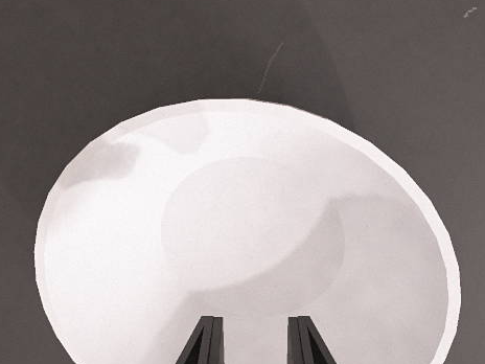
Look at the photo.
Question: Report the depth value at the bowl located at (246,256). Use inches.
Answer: The depth of the bowl located at (246,256) is 6.6 inches.

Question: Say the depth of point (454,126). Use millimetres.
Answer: Along the camera's viewing axis, point (454,126) is 143 millimetres out.

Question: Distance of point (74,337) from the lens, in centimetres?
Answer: From the lens, point (74,337) is about 15.4 centimetres away.

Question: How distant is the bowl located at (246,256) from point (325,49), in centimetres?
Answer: The vector from point (325,49) to the bowl located at (246,256) has a length of 7.5 centimetres.

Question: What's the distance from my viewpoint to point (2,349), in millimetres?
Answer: Point (2,349) is at a depth of 212 millimetres.

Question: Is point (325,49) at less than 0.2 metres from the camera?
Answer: Yes

